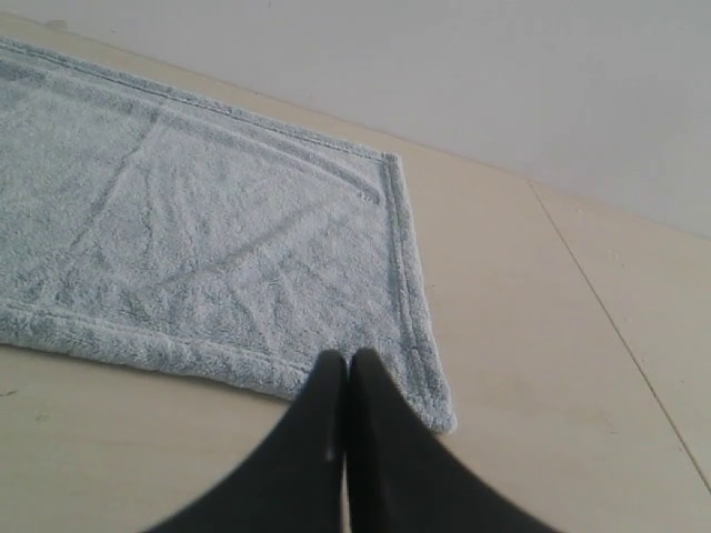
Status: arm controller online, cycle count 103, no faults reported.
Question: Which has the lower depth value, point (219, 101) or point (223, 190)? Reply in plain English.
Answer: Closer: point (223, 190)

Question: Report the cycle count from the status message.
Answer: 103 cycles

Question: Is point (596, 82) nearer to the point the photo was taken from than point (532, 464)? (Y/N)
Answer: N

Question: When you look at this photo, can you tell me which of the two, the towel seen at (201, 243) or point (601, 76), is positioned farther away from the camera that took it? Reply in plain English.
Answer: It would be point (601, 76).

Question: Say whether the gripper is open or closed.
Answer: The gripper looks closed.

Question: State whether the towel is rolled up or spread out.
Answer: spread out

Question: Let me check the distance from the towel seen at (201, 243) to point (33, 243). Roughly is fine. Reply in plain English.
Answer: Somewhere around 10 cm.

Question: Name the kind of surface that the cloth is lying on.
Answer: a light wooden surface

